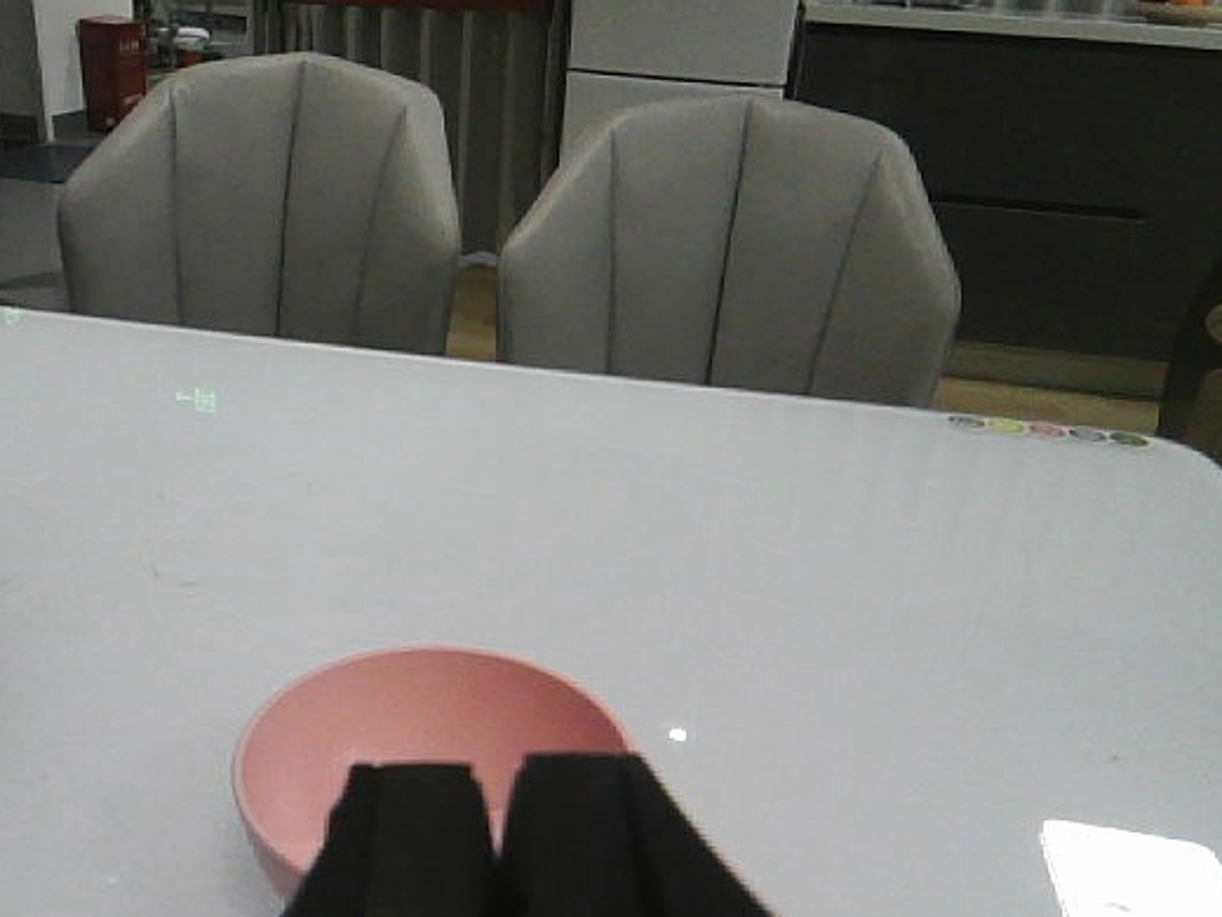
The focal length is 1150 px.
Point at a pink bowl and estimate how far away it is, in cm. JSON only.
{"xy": [412, 704], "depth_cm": 44.8}
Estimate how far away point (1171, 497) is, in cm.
76.9
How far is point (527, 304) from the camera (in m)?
1.266
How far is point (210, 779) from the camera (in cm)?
46.6
